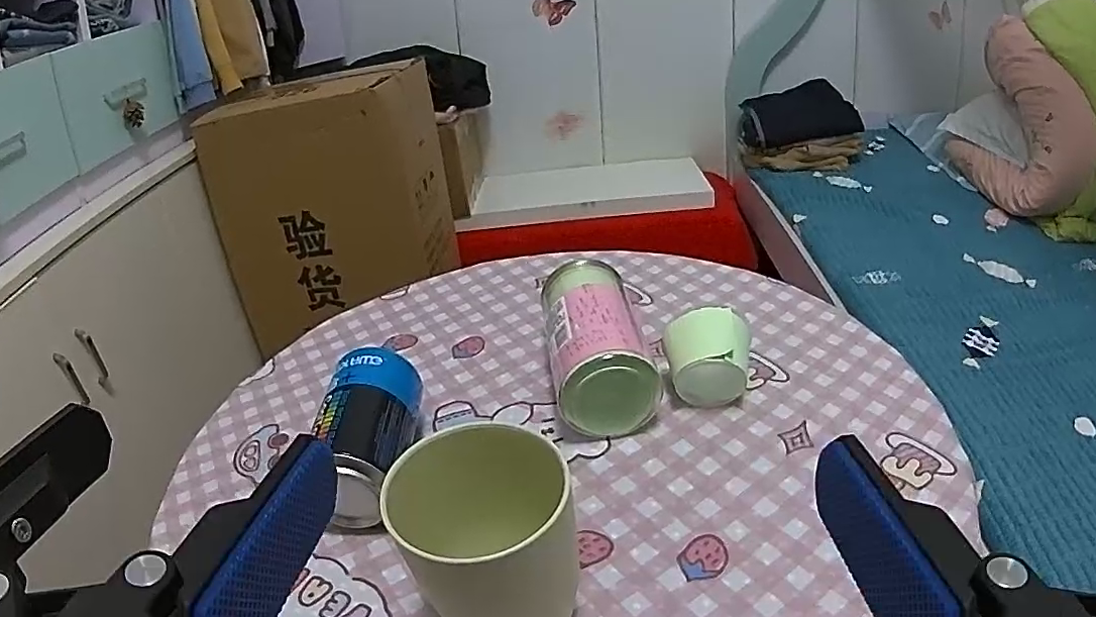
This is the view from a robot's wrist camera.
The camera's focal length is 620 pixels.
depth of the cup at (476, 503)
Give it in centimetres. 28.8 cm.
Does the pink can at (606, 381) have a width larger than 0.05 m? Yes.
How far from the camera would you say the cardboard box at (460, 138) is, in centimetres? 155.9 cm.
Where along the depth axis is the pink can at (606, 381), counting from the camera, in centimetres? 38.3 cm.
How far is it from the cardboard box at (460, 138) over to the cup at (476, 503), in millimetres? 1371 mm.
